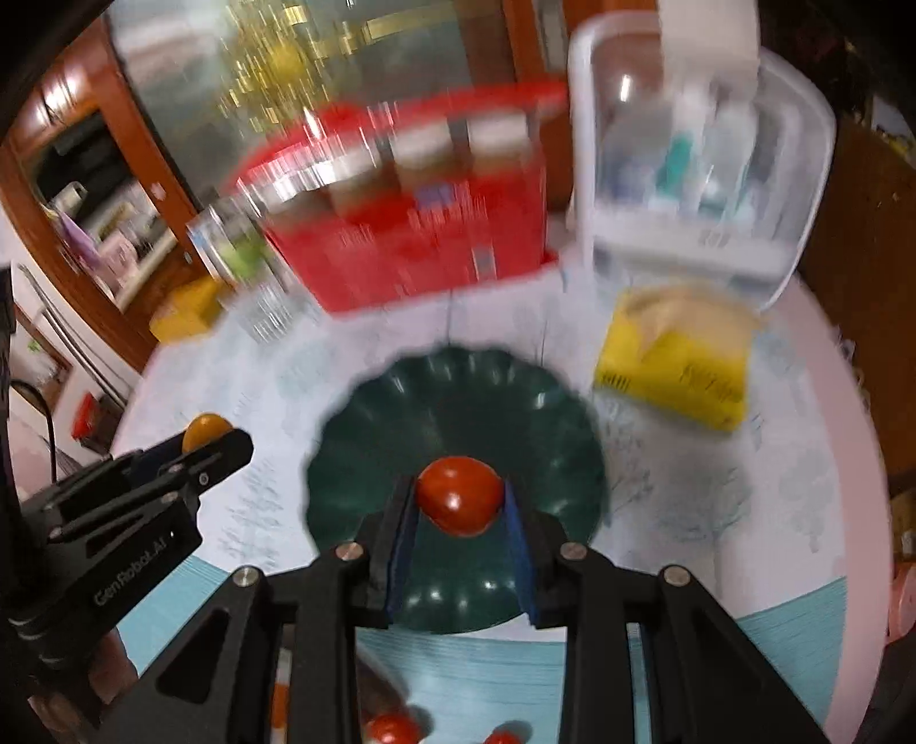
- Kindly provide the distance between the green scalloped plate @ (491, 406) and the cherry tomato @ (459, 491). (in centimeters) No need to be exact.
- 19cm
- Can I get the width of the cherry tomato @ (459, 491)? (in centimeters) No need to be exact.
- 3cm
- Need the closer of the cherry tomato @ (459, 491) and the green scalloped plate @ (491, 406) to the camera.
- the cherry tomato
